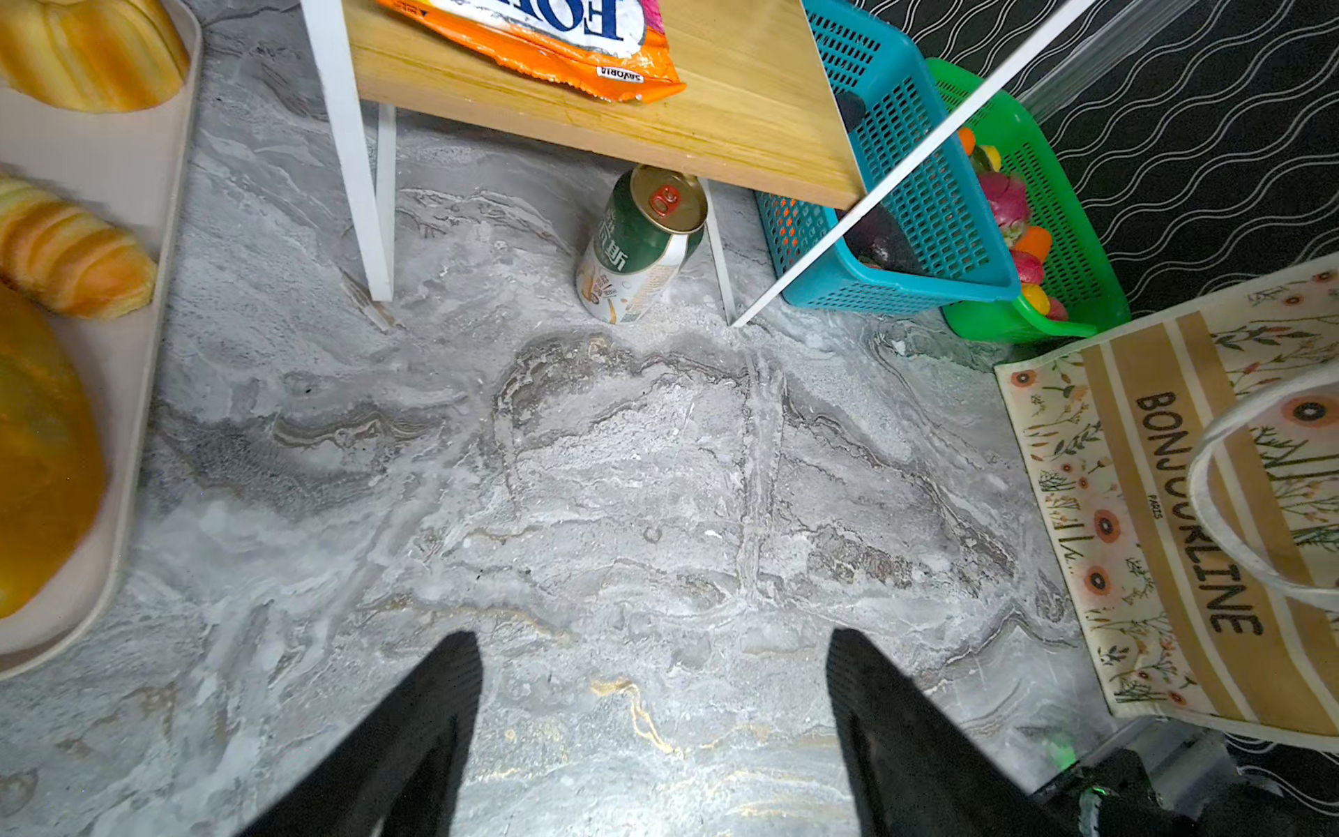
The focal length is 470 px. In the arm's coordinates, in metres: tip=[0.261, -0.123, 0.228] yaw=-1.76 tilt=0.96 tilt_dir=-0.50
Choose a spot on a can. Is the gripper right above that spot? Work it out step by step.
Can: at (648, 234)
Going straight down, the gripper lands at: (504, 635)
Gap right in the picture ≈ 0.043 m
Gap up in the picture ≈ 0.209 m
Picture right, in the arm's axes = (cos(yaw), sin(yaw)) = (cos(-1.76), sin(-1.76)) = (-0.188, -0.982)
Picture up, in the arm's axes = (-sin(yaw), cos(yaw)) = (0.982, -0.188)
Move = gap right × picture right + gap up × picture up = 0.043 × (-0.188, -0.982) + 0.209 × (0.982, -0.188) = (0.197, -0.082) m
Target = tip + move = (0.261, -0.123) + (0.197, -0.082) = (0.458, -0.205) m
Distance to move = √(0.197² + (-0.082)²) = 0.213 m
Lined up (within 0.02 m)? 0.213 ≥ 0.02, so no
